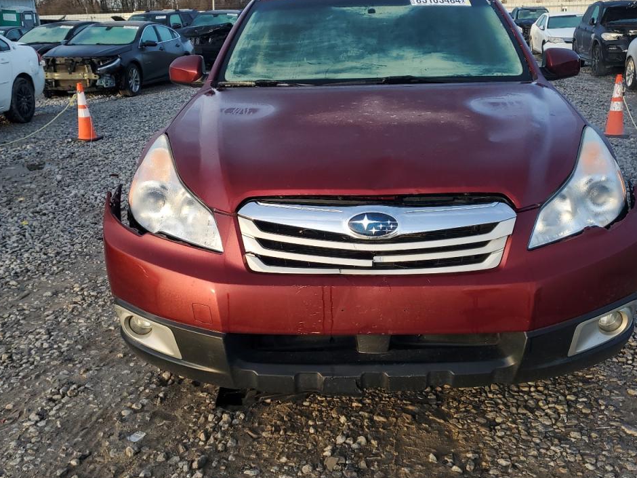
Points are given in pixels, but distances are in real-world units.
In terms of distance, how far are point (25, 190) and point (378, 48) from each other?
4.41 m

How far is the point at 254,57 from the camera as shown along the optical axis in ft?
11.6

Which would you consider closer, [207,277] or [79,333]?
[207,277]

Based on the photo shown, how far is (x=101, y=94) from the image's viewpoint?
46.2 feet

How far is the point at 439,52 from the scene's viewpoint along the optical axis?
340cm

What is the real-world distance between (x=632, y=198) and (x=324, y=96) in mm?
1369

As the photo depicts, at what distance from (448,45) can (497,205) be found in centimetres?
158

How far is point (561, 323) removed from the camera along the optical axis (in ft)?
7.08

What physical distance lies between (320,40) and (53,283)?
7.23 ft

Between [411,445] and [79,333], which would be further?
[79,333]

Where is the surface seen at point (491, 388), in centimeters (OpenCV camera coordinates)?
(74, 64, 281)

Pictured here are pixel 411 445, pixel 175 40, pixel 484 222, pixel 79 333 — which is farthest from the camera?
pixel 175 40

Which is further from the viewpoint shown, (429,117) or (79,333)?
(79,333)

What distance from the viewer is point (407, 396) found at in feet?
9.11

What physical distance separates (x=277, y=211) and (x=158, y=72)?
43.2 ft

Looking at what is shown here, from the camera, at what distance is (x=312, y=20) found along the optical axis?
3.63 meters

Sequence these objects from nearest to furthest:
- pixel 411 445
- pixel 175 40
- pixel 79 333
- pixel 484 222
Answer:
pixel 484 222 < pixel 411 445 < pixel 79 333 < pixel 175 40

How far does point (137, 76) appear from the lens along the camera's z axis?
13756 mm

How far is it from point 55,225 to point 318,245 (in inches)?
150

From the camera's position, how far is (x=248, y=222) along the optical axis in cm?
220

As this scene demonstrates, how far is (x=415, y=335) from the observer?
2220 millimetres

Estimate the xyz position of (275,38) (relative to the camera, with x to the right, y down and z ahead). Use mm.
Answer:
(-232, -1091, 3597)

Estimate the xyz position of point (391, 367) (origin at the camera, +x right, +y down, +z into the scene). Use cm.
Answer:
(24, 42, 216)
